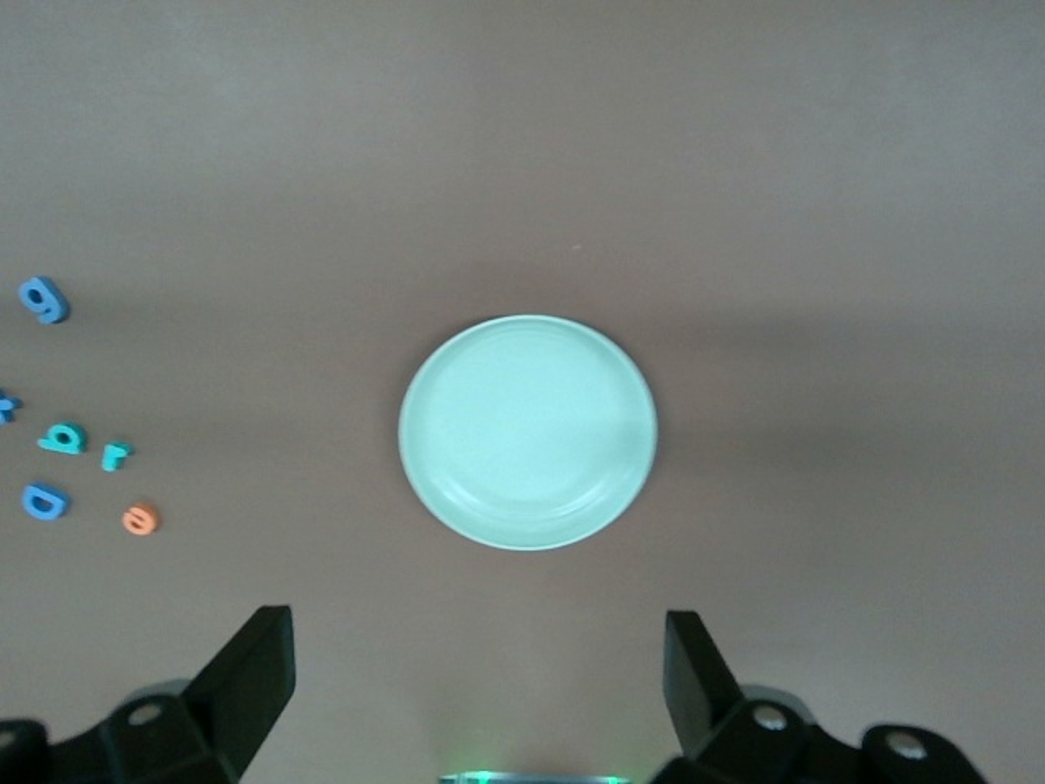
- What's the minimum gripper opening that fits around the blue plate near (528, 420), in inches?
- 7.9 inches
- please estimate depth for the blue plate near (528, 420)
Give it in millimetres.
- 512 millimetres
